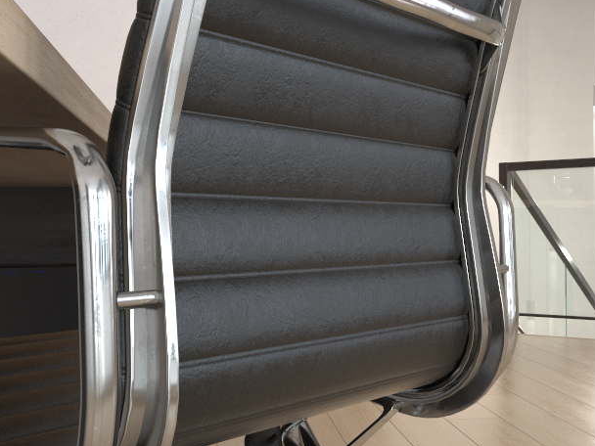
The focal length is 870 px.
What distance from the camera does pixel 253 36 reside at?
65 centimetres

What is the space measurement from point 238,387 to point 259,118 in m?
0.21

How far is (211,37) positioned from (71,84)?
0.23 metres

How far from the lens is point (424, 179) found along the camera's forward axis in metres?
0.87

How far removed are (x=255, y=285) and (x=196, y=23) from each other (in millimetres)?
203

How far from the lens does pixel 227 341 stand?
2.08 feet

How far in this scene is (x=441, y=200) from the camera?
0.90 m

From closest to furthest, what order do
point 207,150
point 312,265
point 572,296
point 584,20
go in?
point 207,150 < point 312,265 < point 572,296 < point 584,20

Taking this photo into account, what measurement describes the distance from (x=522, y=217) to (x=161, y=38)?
4.66 m

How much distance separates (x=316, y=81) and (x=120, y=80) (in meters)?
0.20

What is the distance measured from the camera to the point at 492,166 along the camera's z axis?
7.02 m

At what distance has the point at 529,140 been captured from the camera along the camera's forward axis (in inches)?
298

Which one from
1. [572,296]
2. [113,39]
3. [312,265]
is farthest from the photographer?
[572,296]

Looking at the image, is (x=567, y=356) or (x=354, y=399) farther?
(x=567, y=356)

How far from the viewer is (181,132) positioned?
61 centimetres

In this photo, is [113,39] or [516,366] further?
[516,366]

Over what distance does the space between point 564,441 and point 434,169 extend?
5.87ft

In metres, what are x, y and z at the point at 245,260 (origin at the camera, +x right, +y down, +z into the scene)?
(-0.04, 0.03, 0.66)

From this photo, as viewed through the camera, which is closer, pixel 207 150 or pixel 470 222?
pixel 207 150

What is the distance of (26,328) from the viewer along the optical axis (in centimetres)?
184

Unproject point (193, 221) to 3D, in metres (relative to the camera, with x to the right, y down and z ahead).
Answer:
(-0.07, 0.00, 0.62)

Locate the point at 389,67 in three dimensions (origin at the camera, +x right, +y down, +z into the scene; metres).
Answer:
(0.08, -0.14, 0.78)

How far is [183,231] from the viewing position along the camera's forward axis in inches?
24.2
